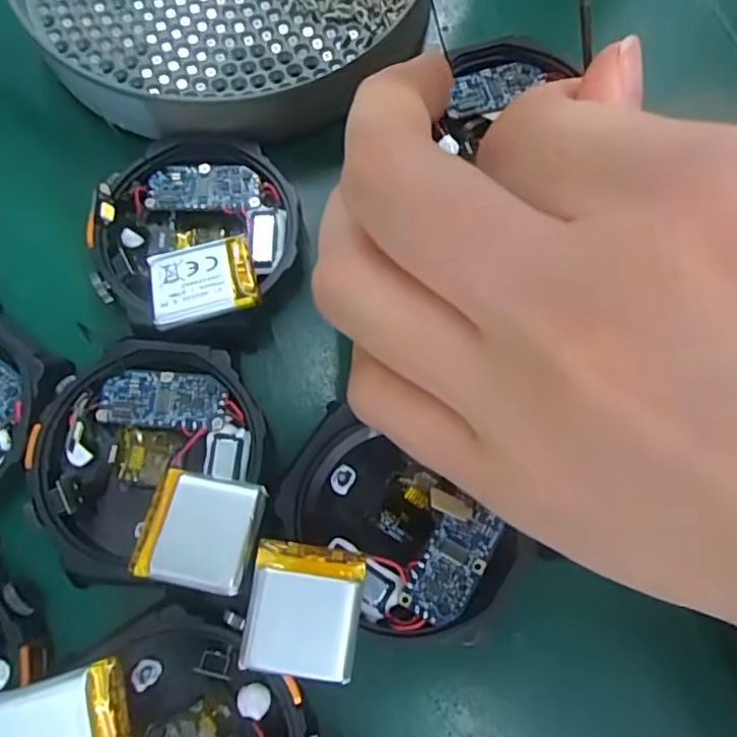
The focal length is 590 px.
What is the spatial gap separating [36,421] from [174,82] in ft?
0.305

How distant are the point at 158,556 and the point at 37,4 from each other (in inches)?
5.96

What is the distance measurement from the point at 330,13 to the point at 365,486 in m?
0.126

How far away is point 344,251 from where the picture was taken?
0.101m

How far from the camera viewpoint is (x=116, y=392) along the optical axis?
0.132 meters

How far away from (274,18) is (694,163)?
13.2cm

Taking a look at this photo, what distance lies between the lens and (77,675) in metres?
0.110

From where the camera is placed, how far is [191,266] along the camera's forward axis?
0.134 meters

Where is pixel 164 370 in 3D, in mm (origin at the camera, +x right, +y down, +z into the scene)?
(-46, 0, 134)

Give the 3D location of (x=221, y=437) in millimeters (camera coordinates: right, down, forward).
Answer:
(-32, 15, 130)

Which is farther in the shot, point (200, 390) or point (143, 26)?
point (143, 26)

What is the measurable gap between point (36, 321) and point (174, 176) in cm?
4.9

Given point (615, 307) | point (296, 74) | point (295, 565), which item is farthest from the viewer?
point (296, 74)

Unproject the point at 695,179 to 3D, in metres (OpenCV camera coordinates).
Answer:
(0.038, -0.022, 0.069)

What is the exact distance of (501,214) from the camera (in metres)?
0.084

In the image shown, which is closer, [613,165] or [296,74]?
[613,165]

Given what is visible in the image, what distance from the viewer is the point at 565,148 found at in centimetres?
8.4

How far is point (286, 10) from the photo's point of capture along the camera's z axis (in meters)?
0.162

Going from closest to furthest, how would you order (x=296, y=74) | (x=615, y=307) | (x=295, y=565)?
(x=615, y=307), (x=295, y=565), (x=296, y=74)

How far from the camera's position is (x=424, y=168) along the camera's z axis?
8.8cm

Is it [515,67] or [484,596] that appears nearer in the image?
[484,596]

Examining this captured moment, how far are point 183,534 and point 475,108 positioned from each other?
12.5 centimetres

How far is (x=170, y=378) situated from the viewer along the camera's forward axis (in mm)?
134
